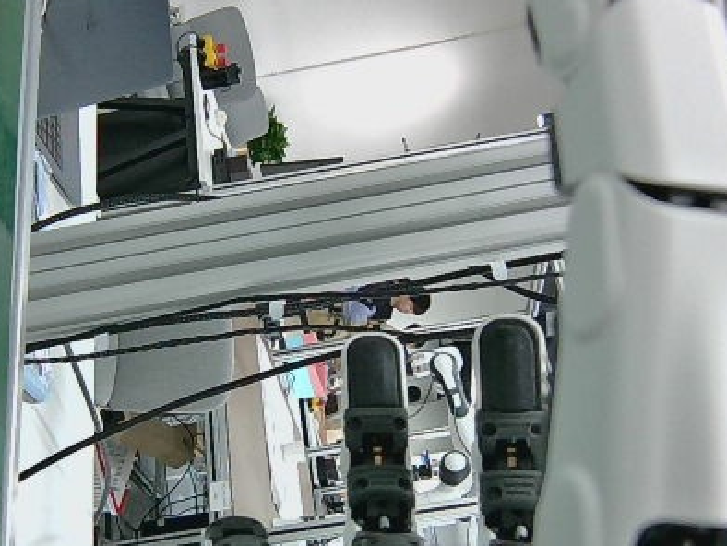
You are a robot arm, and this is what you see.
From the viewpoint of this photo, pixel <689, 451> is 79mm away.
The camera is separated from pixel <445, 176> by 500mm.
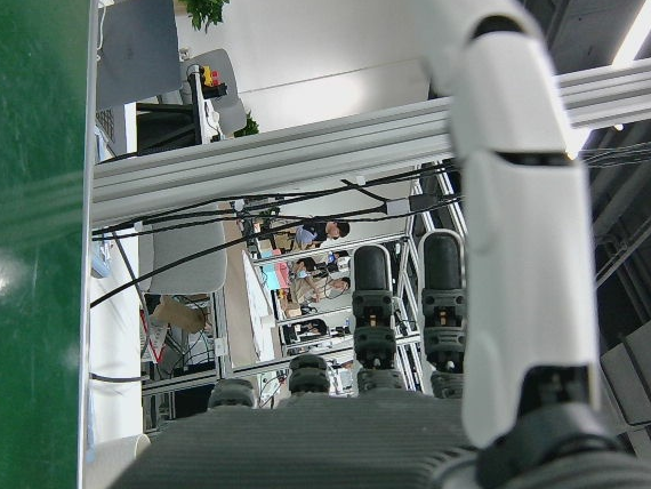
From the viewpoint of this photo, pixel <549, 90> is 86mm away.
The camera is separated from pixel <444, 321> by 219mm.
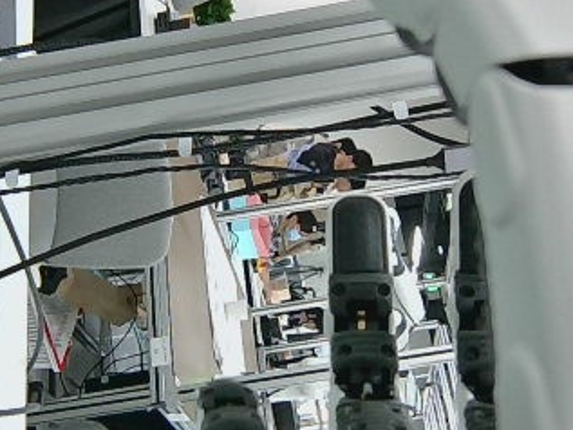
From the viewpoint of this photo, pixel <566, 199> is 92mm away.
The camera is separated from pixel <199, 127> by 496mm.
